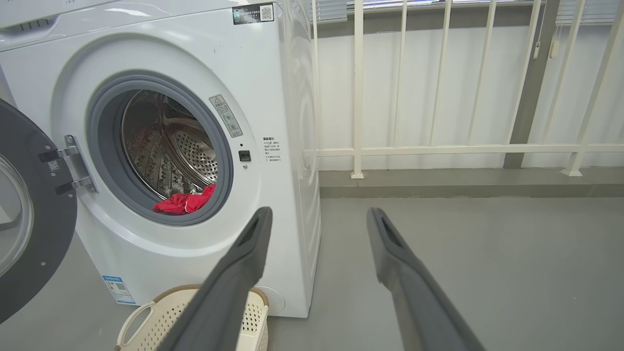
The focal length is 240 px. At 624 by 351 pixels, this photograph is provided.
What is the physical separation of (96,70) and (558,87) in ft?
5.693

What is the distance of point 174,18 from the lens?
1.238 ft

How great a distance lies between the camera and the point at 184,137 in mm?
866

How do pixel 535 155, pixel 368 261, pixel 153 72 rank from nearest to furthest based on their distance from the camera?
pixel 153 72 → pixel 368 261 → pixel 535 155

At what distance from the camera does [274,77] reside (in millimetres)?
396

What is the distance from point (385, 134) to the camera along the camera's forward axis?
1363 mm

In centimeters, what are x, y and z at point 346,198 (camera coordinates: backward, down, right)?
(-135.6, 2.3, 20.1)

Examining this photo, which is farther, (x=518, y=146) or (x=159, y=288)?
(x=518, y=146)

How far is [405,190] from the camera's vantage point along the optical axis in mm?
1281

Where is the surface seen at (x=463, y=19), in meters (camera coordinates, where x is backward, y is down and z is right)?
(-1.086, -0.829, 0.721)

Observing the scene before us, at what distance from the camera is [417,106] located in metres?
1.275

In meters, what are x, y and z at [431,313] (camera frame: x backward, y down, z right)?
(-0.060, 0.030, 0.031)

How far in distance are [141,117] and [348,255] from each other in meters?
0.840

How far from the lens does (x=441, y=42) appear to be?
110.2 cm

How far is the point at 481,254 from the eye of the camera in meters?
0.842

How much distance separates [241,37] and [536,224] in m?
1.271

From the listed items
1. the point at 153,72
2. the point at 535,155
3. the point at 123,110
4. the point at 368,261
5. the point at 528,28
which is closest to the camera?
the point at 153,72

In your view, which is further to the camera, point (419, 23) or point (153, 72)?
point (419, 23)

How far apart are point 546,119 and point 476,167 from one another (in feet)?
1.329

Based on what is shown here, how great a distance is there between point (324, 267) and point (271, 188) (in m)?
0.466

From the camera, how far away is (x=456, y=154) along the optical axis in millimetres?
1397

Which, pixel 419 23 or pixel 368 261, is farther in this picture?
pixel 419 23

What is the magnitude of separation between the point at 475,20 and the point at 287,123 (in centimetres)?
125.2
